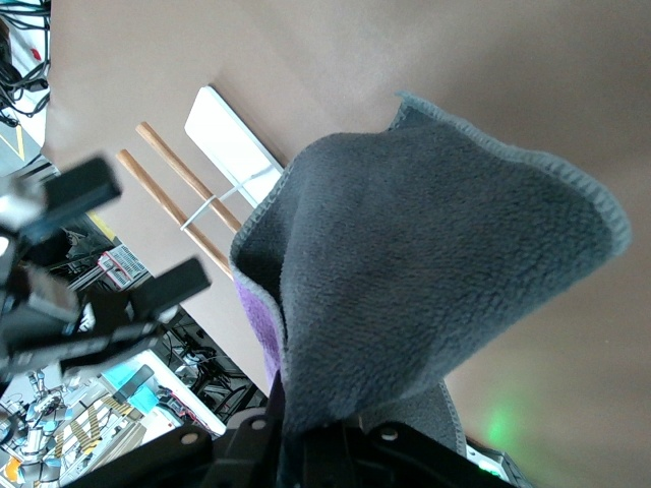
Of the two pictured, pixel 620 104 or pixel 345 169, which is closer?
pixel 345 169

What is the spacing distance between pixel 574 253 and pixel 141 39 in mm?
604

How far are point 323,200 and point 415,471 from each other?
0.298ft

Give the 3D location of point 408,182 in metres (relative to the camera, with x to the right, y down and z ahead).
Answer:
(0.028, -0.022, 0.139)

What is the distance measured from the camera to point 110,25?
0.554 meters

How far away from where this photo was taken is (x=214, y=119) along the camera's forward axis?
0.530 m

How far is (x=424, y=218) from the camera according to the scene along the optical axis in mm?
127

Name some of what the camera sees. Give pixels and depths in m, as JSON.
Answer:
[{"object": "grey towel", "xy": [427, 254], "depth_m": 0.119}, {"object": "rack", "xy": [203, 192], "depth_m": 0.481}]

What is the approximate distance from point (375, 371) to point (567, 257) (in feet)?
0.204

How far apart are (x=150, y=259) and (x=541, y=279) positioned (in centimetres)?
107.4

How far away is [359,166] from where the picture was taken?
15.2 centimetres

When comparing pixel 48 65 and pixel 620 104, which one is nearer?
pixel 620 104

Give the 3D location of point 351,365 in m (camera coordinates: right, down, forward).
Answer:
(0.006, 0.033, 0.107)

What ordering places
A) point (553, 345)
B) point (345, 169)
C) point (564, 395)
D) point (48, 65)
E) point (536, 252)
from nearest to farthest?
point (536, 252)
point (345, 169)
point (553, 345)
point (564, 395)
point (48, 65)

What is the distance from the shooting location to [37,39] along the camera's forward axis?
691 millimetres

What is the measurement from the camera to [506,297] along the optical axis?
4.29 inches

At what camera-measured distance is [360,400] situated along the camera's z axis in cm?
10.5

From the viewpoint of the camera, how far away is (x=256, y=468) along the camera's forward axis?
8.9cm
